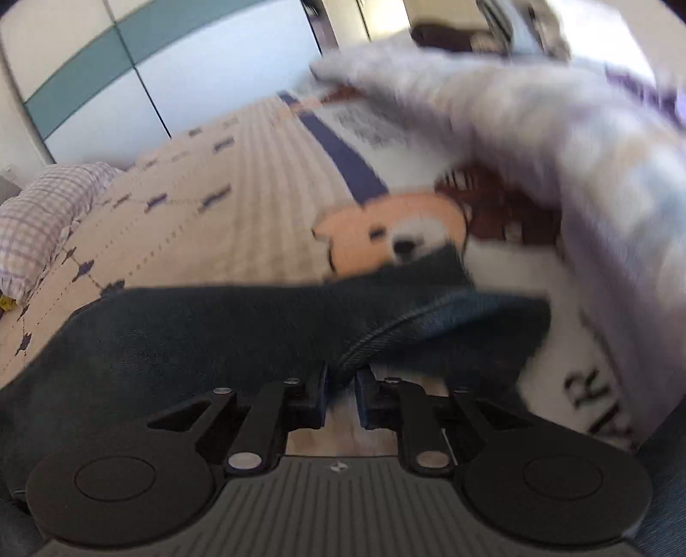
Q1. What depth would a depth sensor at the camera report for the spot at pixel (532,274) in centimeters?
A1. The depth is 17.4 cm.

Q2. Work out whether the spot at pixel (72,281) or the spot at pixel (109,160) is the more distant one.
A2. Farther: the spot at pixel (109,160)

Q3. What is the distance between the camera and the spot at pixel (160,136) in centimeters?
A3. Roughly 133.4 cm.

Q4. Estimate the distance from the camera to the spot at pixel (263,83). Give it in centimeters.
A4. Somewhere near 130.7 cm.

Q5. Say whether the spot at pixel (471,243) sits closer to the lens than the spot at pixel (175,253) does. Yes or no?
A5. yes

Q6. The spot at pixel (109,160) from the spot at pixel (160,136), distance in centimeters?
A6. Roughly 34.4 cm in a straight line.

